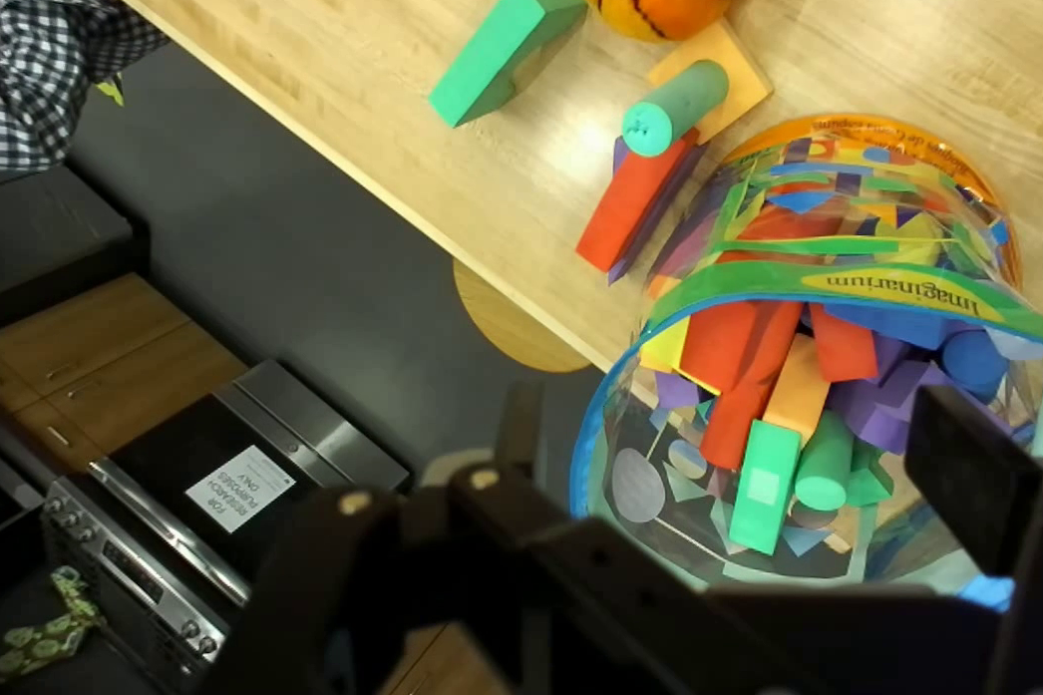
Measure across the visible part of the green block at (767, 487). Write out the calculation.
True span ≈ 3.8 cm
Endpoints: (739, 482), (789, 492)
Apparent span = √((789 - 739)² + (492 - 482)²) = 51 px
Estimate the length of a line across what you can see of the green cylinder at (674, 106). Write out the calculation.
True span ≈ 3.7 cm
Endpoints: (658, 87), (691, 126)
Apparent span = √((691 - 658)² + (126 - 87)²) = 51 px
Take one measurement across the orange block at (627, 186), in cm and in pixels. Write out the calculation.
True span ≈ 4.0 cm
Endpoints: (613, 177), (653, 203)
Apparent span = √((653 - 613)² + (203 - 177)²) = 48 px
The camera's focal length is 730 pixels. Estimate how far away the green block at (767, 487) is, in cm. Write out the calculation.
Depth = focal length · true span / apparent span = 730 · 3.8 / 51 = 54.4 cm
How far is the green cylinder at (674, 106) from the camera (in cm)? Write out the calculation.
Depth = focal length · true span / apparent span = 730 · 3.7 / 51 = 53.0 cm
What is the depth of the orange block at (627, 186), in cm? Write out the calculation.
Depth = focal length · true span / apparent span = 730 · 4.0 / 48 = 60.8 cm
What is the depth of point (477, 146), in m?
0.76
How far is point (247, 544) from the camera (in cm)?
231.3
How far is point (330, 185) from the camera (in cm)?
227.2
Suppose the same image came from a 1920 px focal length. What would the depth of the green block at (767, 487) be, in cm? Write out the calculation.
Depth = focal length · true span / apparent span = 1920 · 3.8 / 51 = 143.1 cm
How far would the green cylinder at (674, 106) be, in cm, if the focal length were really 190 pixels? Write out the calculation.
Depth = focal length · true span / apparent span = 190 · 3.7 / 51 = 13.8 cm
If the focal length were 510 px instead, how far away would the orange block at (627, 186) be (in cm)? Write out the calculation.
Depth = focal length · true span / apparent span = 510 · 4.0 / 48 = 42.5 cm
